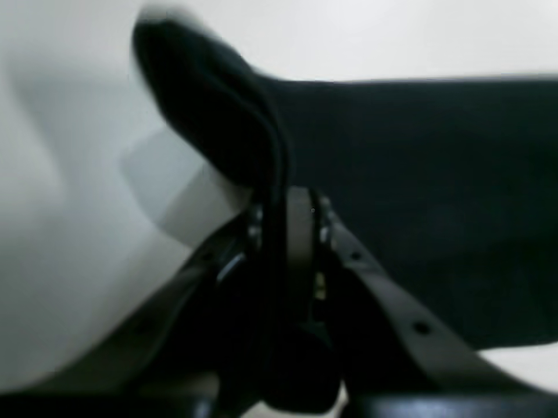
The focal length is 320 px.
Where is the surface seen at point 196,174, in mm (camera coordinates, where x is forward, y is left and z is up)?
(175, 45, 19)

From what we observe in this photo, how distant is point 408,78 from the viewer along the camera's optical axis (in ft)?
0.587

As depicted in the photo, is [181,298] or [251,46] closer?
[181,298]

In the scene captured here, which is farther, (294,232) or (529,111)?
(529,111)

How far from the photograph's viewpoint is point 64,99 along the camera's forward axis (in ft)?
0.586

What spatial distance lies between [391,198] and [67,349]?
0.181 m

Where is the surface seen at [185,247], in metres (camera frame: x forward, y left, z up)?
(0.168, 0.049, -0.021)

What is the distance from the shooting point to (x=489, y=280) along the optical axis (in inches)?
6.04

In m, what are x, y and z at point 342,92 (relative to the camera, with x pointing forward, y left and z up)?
(0.168, -0.034, 0.062)

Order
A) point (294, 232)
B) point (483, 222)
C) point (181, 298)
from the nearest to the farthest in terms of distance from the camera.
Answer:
point (181, 298), point (294, 232), point (483, 222)

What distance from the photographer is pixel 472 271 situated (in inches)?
6.06

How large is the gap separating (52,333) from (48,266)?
3.4cm

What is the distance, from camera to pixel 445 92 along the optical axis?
0.564 ft

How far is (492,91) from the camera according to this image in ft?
0.568

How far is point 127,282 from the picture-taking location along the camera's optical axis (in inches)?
6.50

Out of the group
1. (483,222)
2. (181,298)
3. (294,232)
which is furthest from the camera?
(483,222)

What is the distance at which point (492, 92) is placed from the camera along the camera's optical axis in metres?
0.173

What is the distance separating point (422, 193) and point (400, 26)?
11.3cm

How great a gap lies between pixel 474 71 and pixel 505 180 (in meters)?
0.075

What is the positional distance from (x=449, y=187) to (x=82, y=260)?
0.195 m

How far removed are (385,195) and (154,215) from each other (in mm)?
122

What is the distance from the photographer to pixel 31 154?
17.3 cm

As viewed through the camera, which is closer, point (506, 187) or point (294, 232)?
point (294, 232)
